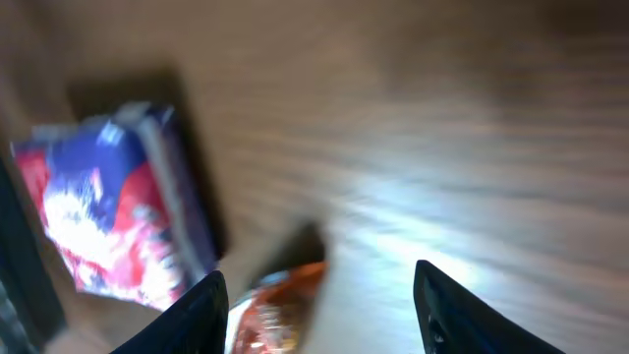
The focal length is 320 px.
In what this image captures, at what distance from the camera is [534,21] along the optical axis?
0.371 feet

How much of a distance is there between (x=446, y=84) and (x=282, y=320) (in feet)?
0.480

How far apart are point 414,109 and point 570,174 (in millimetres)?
65

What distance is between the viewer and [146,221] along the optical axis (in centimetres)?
18.0

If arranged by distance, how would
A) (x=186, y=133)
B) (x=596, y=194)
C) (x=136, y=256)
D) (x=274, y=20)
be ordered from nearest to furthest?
(x=596, y=194) < (x=274, y=20) < (x=136, y=256) < (x=186, y=133)

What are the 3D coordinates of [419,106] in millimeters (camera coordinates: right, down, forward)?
(48, -30, 141)

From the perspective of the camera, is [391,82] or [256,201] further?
[256,201]

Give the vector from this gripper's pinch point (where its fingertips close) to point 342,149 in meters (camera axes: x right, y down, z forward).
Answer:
(0.016, -0.048, 0.070)

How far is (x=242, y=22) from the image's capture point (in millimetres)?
167

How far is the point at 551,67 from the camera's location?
0.378ft

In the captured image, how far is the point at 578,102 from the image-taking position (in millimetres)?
115

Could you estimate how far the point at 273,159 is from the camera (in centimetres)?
18.8

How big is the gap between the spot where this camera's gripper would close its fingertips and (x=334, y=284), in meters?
0.109

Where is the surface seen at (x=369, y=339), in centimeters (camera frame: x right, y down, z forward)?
(3.6, 10.4, 20.1)

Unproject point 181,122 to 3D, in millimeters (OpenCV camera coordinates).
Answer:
(-87, -36, 213)

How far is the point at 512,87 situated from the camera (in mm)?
123

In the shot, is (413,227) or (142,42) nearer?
(413,227)

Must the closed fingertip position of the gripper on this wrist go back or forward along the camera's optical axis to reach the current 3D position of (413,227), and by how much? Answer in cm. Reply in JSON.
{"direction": "forward", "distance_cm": 6.6}

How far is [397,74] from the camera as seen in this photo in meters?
0.141

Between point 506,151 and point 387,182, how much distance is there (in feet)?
0.174

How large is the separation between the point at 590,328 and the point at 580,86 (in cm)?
10.6

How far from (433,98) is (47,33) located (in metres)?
0.295

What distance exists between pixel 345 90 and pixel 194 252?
14.4 centimetres

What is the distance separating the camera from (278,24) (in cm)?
15.8

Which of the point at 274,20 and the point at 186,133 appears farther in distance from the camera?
the point at 186,133

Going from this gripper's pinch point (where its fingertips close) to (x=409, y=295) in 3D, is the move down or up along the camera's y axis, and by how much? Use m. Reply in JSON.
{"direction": "down", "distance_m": 0.031}

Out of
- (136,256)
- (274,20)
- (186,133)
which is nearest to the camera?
(274,20)
